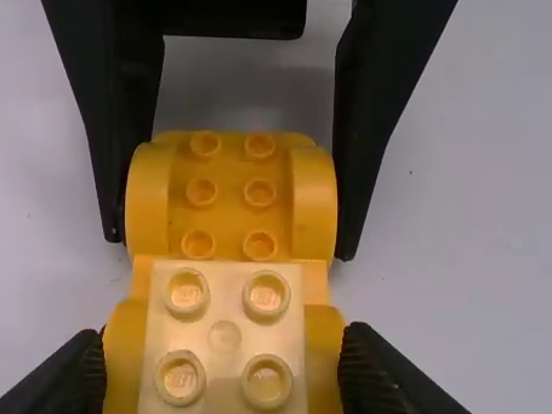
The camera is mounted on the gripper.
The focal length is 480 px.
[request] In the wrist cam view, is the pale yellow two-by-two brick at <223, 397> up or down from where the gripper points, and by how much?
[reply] Just 0.4 centimetres down.
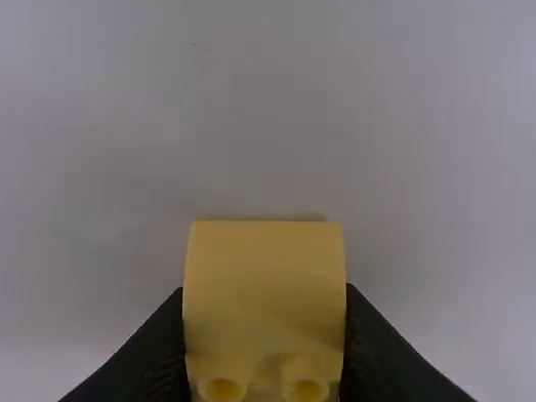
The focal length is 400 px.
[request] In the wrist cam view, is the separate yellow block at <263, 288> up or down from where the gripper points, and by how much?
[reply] Just 1.4 centimetres up.
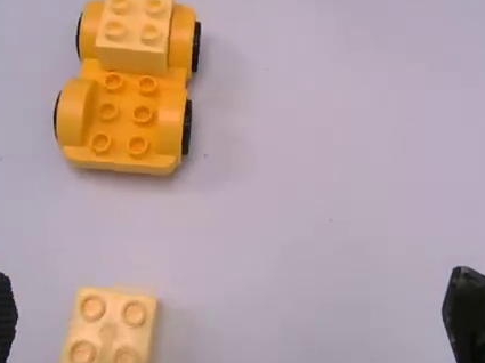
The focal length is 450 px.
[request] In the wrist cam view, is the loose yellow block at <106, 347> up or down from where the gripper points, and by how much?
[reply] Just 7.1 centimetres down.
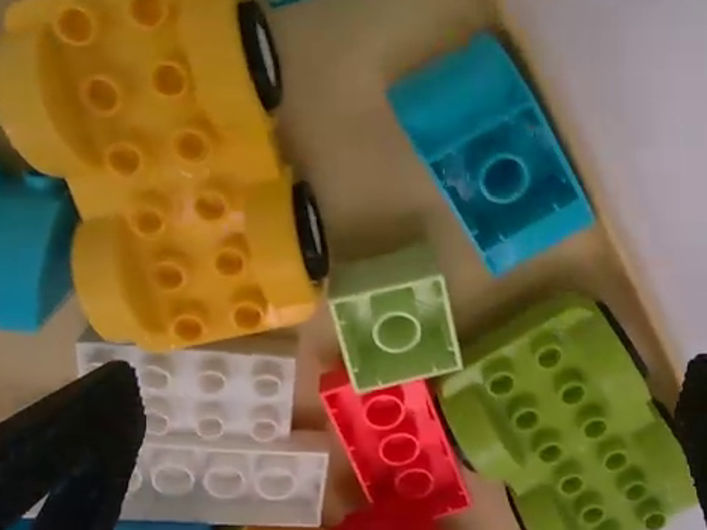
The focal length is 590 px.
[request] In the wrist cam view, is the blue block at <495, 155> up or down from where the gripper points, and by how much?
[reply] Just 1.1 centimetres up.
